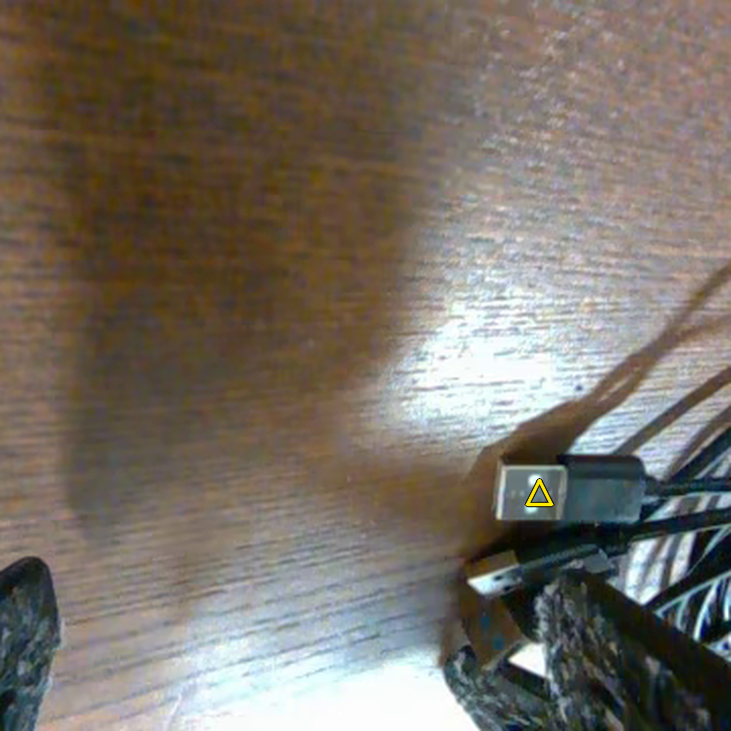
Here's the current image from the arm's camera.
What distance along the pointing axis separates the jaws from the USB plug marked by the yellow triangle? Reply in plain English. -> 43 millimeters more.
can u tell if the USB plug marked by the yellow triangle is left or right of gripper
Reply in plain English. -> Right, I think.
